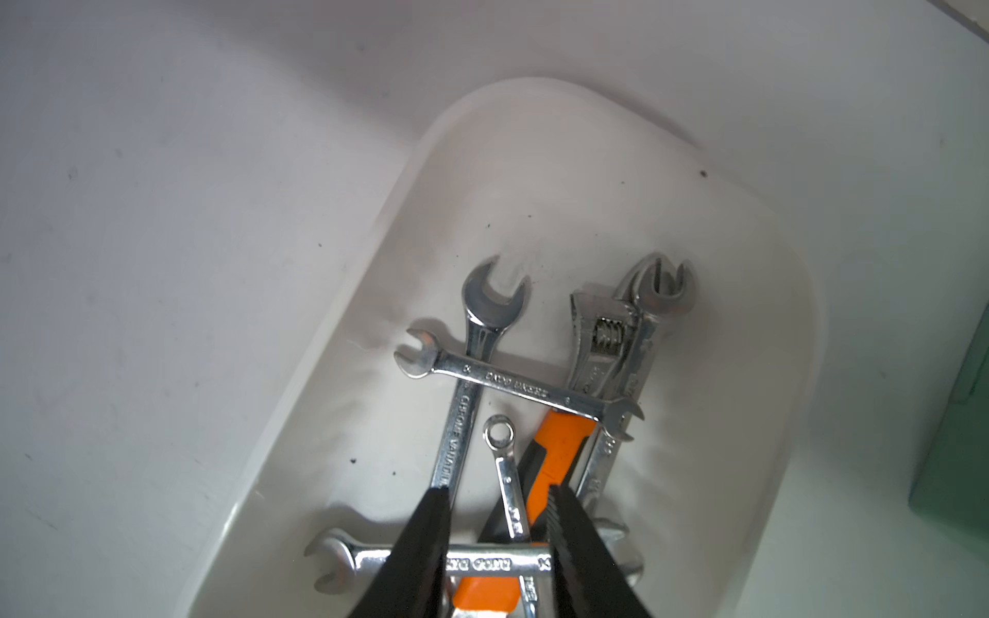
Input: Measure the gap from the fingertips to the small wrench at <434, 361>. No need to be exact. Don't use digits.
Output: Eight centimetres.
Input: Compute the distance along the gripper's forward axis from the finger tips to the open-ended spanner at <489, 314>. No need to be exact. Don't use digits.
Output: Nine centimetres.
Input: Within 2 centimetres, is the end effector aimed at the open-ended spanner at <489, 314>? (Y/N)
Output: Y.
